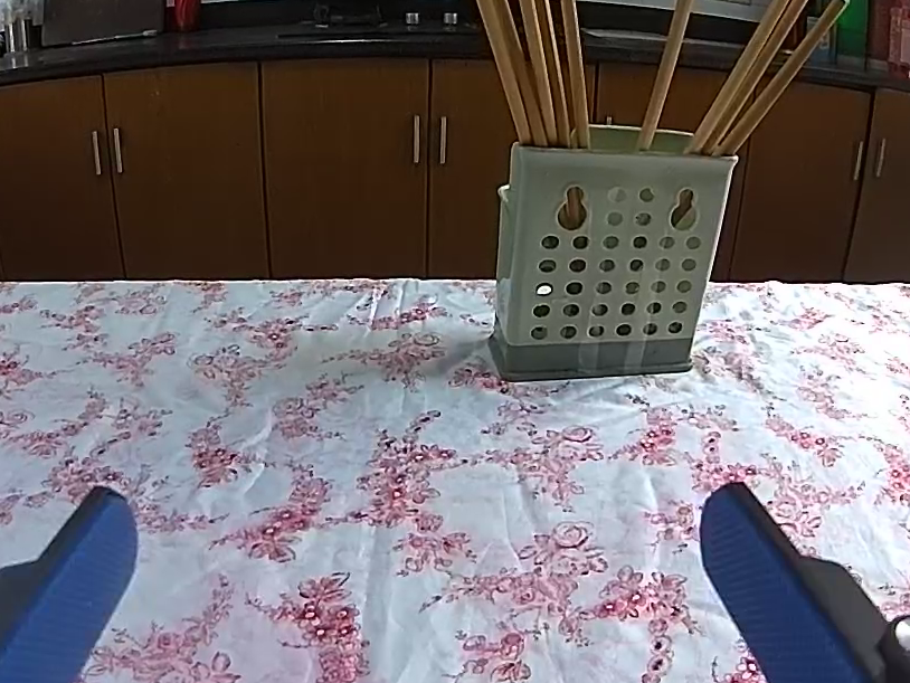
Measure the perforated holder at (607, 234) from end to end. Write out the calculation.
Actual span ≈ 15.6 cm
Edges: (607, 375), (620, 126)
Span in pixels = √((620 − 607)² + (375 − 126)²) = 249 px
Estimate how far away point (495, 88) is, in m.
1.467
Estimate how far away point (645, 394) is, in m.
0.398
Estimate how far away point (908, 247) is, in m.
1.645
